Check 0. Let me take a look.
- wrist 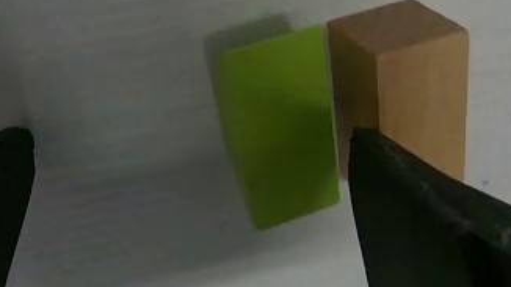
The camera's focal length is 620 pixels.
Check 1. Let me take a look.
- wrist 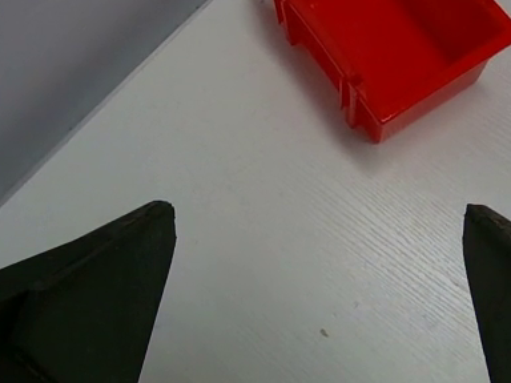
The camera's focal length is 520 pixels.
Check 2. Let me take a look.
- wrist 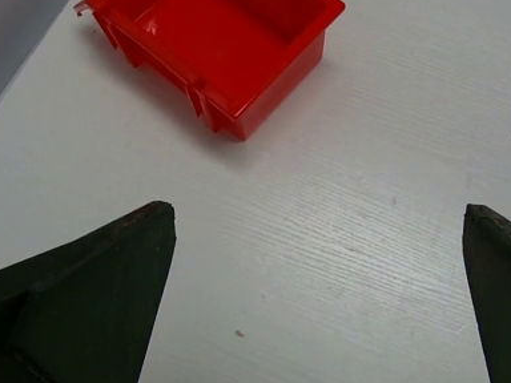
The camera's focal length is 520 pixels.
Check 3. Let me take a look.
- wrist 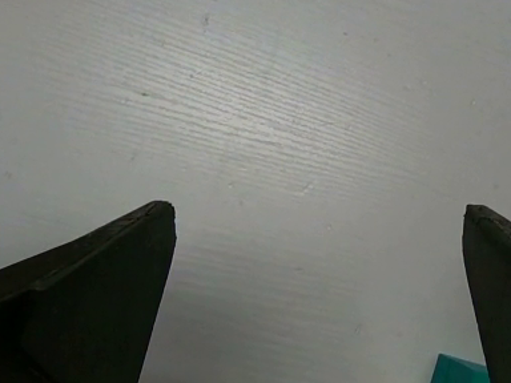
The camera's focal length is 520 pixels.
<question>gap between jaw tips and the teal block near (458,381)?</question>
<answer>0.190 m away.</answer>
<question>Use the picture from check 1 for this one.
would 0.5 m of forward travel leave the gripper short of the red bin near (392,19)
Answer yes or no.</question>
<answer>No</answer>
